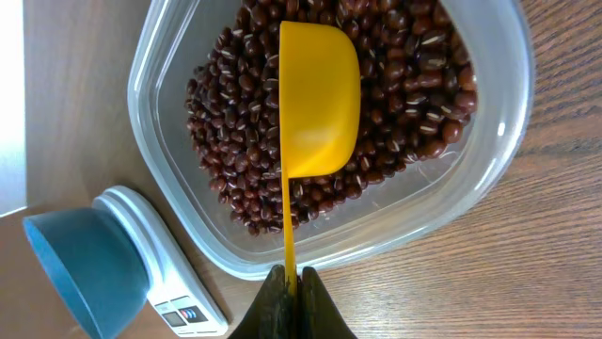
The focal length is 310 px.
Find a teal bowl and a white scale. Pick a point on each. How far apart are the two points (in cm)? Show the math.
Teal bowl: at (82, 245), depth ~ 29.9 cm
White scale: at (179, 296), depth ~ 36.1 cm
Gap across the image ~ 10.4 cm
Depth gap = 36.1 - 29.9 = 6.2 cm
Total distance = sqrt(gap across the image**2 + depth gap**2) = sqrt(10.4**2 + 6.2**2) = 12.1 cm
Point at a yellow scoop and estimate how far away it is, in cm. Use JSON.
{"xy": [318, 97], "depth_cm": 10.4}
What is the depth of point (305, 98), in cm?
10.3
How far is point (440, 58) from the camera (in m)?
0.094
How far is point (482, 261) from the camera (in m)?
0.151
